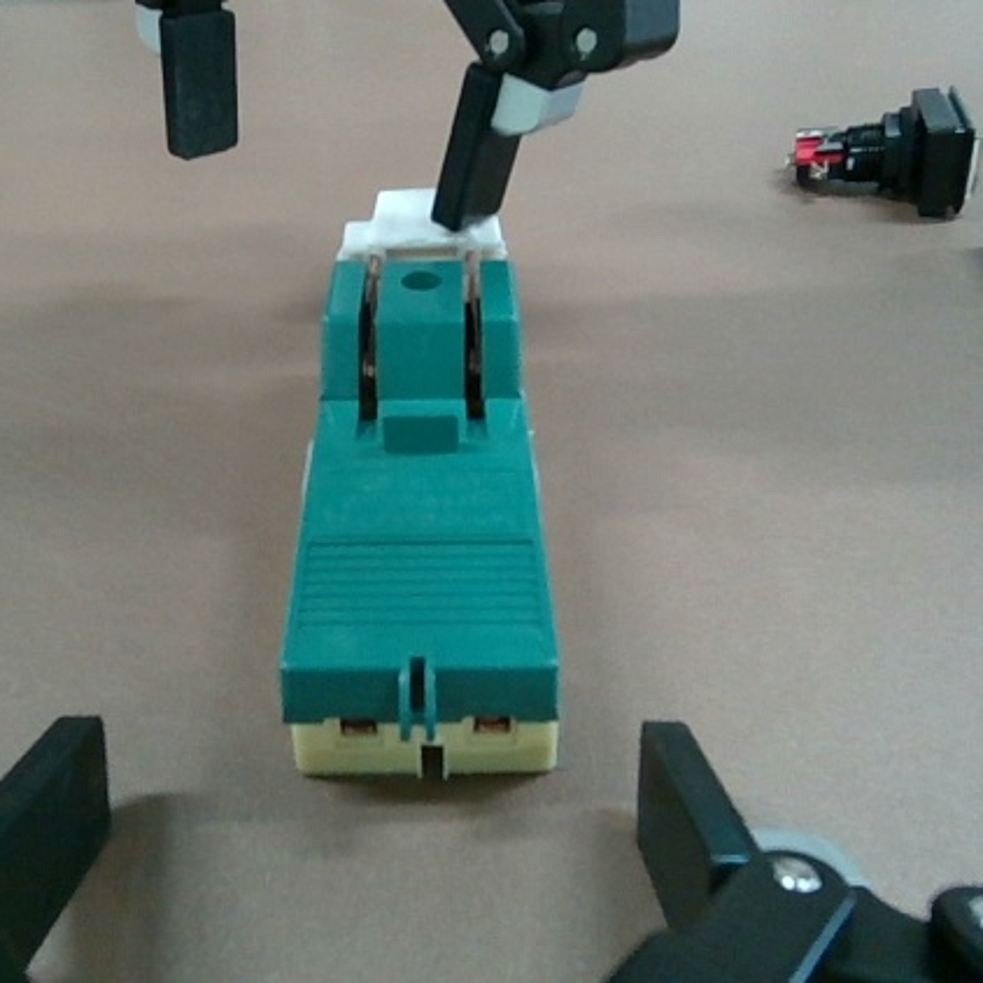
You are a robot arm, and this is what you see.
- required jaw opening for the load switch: 43 mm
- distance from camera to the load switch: 155 mm
